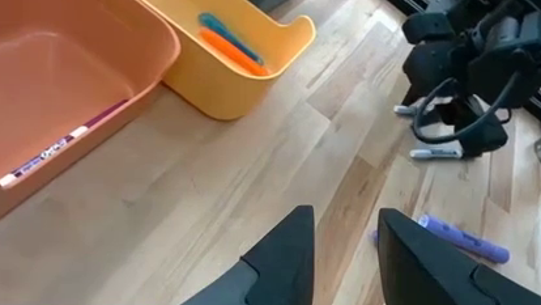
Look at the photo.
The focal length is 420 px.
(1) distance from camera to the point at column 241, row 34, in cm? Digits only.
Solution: 48.7
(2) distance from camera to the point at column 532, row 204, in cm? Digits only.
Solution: 56.5
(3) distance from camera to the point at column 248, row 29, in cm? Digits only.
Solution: 48.0
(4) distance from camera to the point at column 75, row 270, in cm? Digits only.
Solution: 29.1
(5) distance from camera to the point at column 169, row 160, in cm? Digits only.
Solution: 37.0
